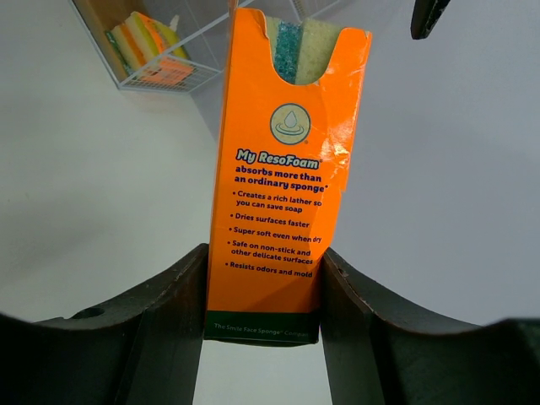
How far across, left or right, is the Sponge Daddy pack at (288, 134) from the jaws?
right by 10 millimeters
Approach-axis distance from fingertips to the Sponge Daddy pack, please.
11 millimeters
